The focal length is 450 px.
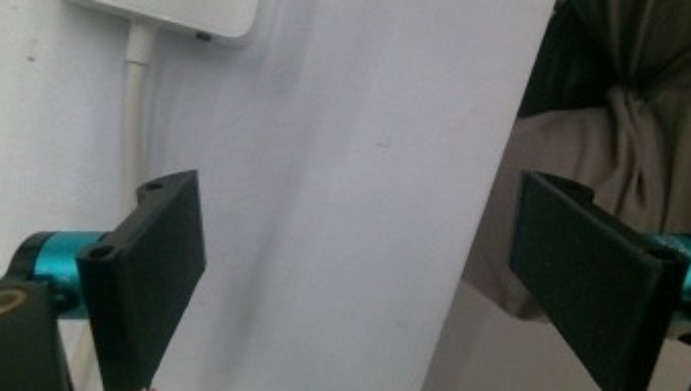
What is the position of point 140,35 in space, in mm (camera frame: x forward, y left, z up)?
(171, 82, 64)

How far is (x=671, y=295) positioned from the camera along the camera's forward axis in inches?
2.87

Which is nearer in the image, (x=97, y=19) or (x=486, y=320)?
(x=97, y=19)

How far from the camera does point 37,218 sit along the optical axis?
194mm

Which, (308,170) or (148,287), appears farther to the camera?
(308,170)

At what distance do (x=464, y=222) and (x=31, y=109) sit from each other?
210 mm

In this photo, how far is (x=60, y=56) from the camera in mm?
182

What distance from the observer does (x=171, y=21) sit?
0.162 metres

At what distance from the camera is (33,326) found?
0.058 metres

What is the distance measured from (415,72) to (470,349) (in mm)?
1004

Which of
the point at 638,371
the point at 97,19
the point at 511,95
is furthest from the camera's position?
the point at 511,95

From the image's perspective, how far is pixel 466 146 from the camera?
0.739 feet

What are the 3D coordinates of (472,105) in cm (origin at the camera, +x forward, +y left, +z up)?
(22.1, -6.2, 4.4)

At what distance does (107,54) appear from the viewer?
0.610 feet

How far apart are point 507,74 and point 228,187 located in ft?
0.476

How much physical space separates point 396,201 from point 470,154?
4.4 cm

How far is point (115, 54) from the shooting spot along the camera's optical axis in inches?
7.34

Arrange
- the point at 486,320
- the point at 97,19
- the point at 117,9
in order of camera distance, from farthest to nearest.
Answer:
the point at 486,320 > the point at 97,19 > the point at 117,9

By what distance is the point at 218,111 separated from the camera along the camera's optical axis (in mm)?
200

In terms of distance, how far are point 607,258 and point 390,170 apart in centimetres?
14.4

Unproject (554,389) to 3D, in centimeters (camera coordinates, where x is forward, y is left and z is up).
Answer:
(115.9, -52.9, -49.5)

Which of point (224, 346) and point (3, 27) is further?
point (224, 346)

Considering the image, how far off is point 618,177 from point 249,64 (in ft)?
1.073
